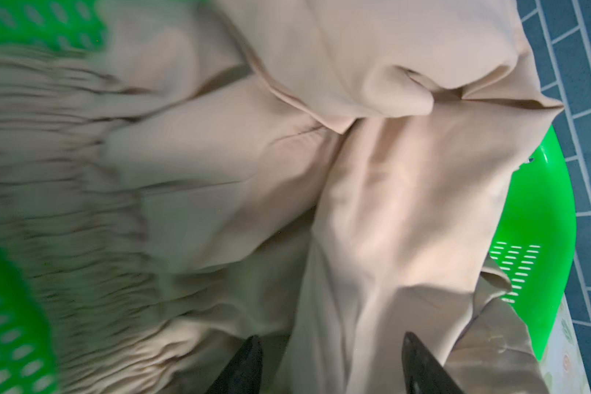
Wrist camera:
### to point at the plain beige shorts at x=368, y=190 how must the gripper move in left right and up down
2.2 centimetres to the right; 2.9 centimetres up.

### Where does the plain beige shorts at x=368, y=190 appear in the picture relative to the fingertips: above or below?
Above.

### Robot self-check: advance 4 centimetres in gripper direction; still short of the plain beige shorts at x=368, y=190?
Yep.

